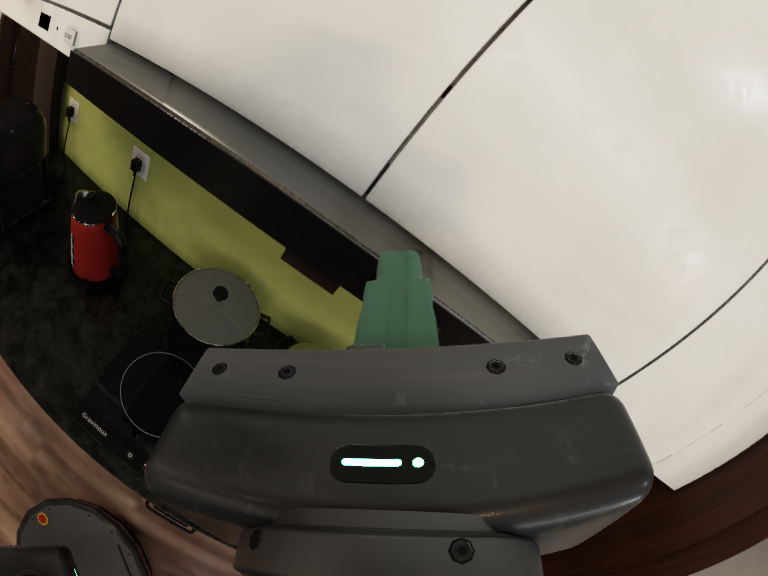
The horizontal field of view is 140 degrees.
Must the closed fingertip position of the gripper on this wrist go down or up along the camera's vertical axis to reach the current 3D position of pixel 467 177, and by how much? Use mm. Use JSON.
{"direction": "up", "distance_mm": 69}

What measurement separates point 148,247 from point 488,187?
0.95 m

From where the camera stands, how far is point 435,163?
21.0 cm

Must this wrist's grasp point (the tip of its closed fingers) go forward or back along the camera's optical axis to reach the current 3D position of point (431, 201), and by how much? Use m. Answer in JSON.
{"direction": "forward", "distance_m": 0.065}

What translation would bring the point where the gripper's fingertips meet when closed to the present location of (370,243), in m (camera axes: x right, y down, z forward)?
(-0.018, -0.020, 0.047)

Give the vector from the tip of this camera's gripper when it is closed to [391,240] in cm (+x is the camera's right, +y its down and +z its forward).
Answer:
(-0.3, -2.5, 6.7)

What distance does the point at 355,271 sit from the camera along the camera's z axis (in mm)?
215

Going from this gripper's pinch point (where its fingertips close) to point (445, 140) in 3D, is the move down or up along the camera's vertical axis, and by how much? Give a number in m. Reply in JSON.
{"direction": "up", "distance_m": 0.092}

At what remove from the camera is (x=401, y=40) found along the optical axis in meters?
0.16

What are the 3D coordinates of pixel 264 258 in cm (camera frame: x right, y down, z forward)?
(-29.6, -7.3, 74.0)

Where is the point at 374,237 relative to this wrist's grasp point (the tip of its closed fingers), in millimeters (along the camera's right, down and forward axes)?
(-15, -25, 55)

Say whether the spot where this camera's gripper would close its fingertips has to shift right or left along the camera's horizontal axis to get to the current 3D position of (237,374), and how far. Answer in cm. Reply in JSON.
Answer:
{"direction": "left", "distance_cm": 4.6}

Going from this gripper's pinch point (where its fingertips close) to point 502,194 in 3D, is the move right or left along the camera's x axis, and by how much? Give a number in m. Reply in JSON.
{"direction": "right", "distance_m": 0.078}

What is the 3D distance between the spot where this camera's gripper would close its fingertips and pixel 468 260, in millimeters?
106

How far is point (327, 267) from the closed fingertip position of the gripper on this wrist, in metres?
0.07

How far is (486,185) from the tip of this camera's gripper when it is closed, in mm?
103

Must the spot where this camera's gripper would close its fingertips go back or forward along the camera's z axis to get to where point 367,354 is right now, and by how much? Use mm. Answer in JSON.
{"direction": "back", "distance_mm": 86}

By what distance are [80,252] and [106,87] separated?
0.58 meters

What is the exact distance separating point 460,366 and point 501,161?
0.588 ft

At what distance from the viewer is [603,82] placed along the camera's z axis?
0.14 meters
